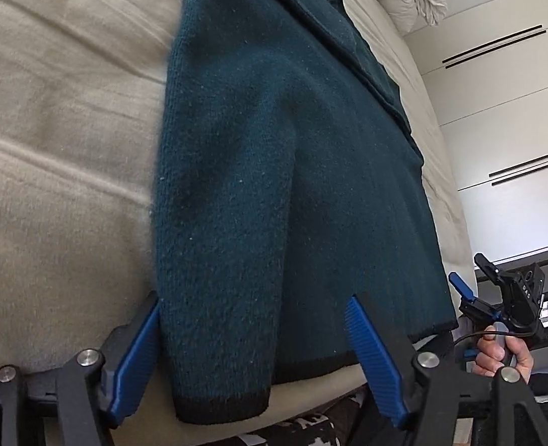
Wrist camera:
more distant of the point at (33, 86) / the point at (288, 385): The point at (288, 385).
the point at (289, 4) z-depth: 249mm.
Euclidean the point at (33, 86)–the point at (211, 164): 81mm.
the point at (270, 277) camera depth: 122mm.
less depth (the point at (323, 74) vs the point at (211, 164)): The point at (211, 164).
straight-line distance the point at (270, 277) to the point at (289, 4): 269mm.
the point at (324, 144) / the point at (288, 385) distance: 164mm.
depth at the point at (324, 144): 221mm.
